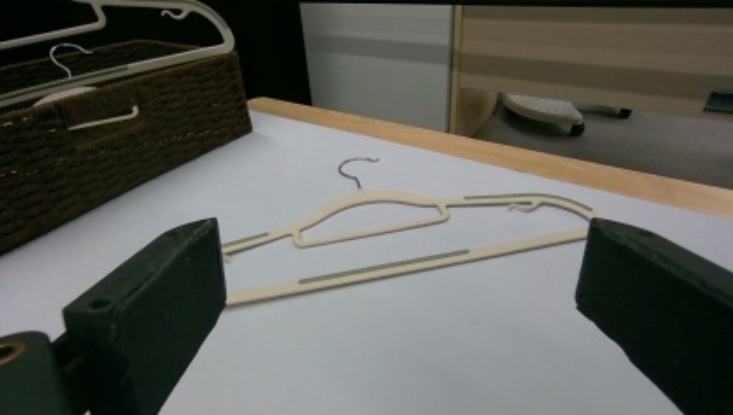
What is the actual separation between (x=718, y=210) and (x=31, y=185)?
27.13 inches

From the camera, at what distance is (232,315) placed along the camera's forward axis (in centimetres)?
29.3

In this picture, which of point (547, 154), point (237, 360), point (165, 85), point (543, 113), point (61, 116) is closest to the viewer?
point (237, 360)

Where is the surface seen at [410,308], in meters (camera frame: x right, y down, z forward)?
(0.034, 0.077, 0.286)

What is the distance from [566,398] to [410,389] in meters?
0.093

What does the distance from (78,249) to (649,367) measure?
0.457 metres

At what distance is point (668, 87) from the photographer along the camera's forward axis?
1144mm

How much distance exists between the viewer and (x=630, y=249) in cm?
7.5

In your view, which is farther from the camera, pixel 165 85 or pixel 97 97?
pixel 165 85

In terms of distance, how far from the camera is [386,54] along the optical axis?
5.205 feet

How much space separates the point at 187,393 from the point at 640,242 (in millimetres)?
266

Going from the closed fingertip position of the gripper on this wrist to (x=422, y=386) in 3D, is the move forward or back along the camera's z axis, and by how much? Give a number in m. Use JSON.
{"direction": "forward", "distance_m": 0.124}

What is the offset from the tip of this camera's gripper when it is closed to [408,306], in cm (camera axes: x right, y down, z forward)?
(2.4, 7.0, 17.6)

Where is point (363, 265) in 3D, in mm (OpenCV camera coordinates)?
(-2, 51, 328)

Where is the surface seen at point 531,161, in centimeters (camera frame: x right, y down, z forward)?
(21.4, -5.9, 48.4)

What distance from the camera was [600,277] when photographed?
84 mm

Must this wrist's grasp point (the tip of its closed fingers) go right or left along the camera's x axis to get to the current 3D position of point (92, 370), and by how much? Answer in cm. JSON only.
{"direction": "left", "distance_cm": 5.2}

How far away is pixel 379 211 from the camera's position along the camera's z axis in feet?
1.279

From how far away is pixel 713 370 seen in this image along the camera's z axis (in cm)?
6.3

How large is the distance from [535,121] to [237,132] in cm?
175.7

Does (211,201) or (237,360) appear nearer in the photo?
(237,360)

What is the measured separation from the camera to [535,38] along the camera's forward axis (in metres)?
1.285

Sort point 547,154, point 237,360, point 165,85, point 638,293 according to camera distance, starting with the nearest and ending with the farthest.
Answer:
1. point 638,293
2. point 237,360
3. point 165,85
4. point 547,154

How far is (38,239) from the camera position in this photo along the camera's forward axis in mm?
393

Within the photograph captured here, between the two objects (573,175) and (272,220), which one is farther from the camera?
(573,175)

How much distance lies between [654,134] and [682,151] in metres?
0.178

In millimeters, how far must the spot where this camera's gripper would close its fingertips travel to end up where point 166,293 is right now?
63
